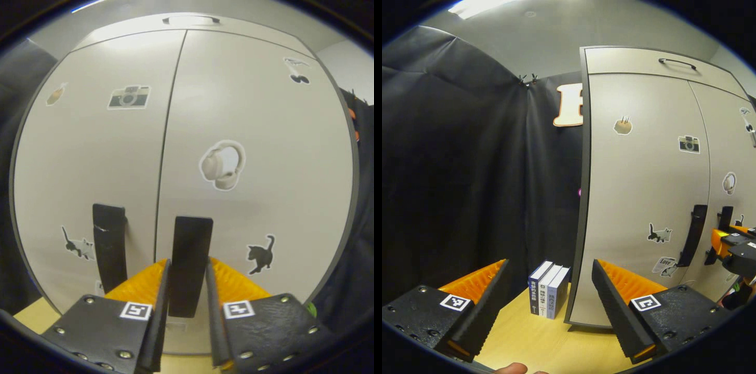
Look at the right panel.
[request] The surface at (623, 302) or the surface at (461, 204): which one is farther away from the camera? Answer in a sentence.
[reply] Of the two, the surface at (623, 302) and the surface at (461, 204), the farther is the surface at (461, 204).
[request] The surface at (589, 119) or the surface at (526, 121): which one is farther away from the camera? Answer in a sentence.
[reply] Of the two, the surface at (589, 119) and the surface at (526, 121), the farther is the surface at (526, 121).
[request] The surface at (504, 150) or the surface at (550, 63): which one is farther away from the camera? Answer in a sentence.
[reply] Of the two, the surface at (504, 150) and the surface at (550, 63), the farther is the surface at (550, 63).
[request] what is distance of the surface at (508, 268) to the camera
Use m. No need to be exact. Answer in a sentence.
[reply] Relative to the camera, the surface at (508, 268) sits at a depth of 0.12 m.
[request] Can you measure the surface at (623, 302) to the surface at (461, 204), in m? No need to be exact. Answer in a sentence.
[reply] The segment joining the surface at (623, 302) and the surface at (461, 204) has a length of 0.55 m.
